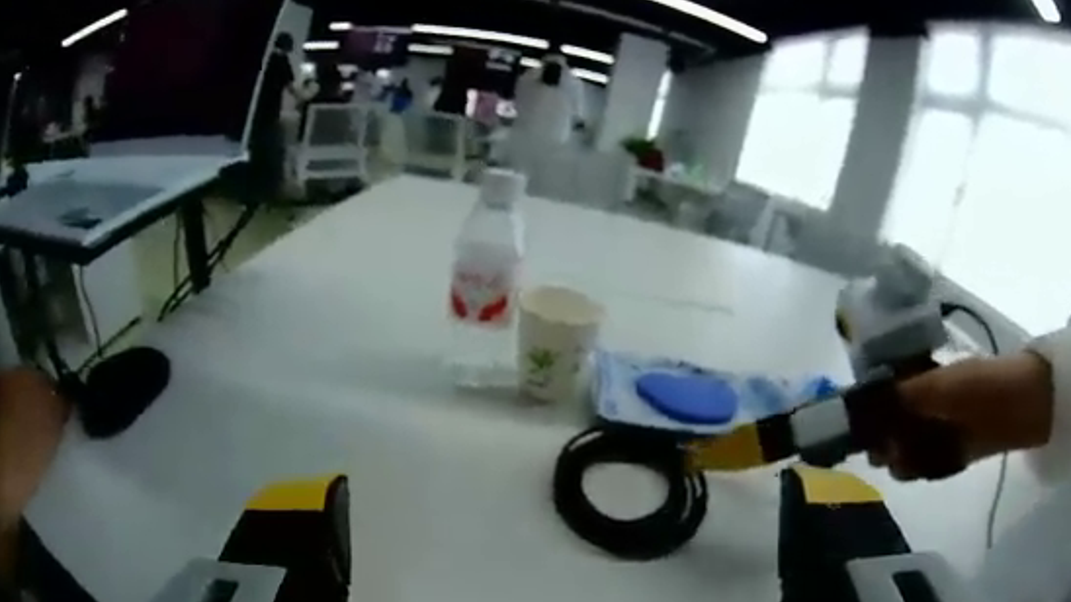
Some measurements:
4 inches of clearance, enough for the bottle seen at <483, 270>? Yes
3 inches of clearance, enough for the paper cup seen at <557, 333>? Yes
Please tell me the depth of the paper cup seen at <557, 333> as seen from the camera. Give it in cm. 31.6 centimeters
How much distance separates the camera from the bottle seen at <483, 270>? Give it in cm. 30.2 centimeters
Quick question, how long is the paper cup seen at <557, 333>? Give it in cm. 9.8 centimeters
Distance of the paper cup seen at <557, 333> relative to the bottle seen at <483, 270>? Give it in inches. 2.9 inches
